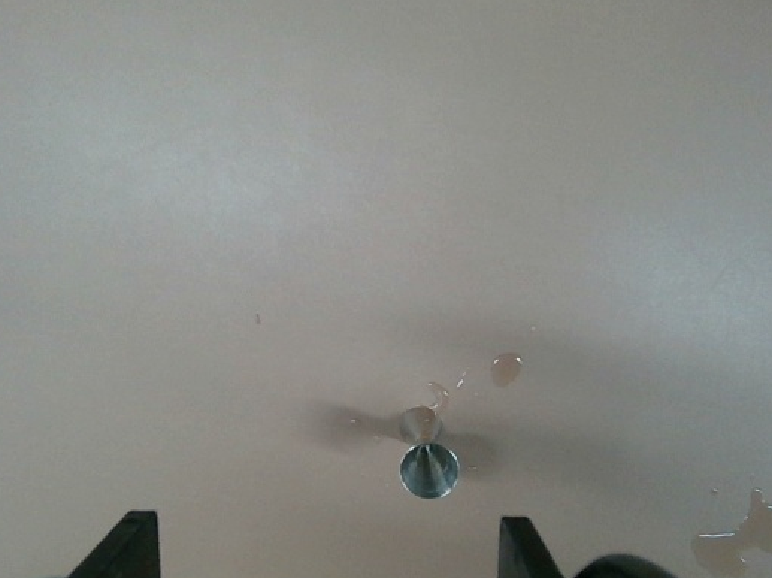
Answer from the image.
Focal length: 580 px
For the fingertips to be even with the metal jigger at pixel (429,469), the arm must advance 30.6 cm.
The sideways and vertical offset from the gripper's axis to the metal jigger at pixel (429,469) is 6.2 cm to the right and 8.3 cm down.
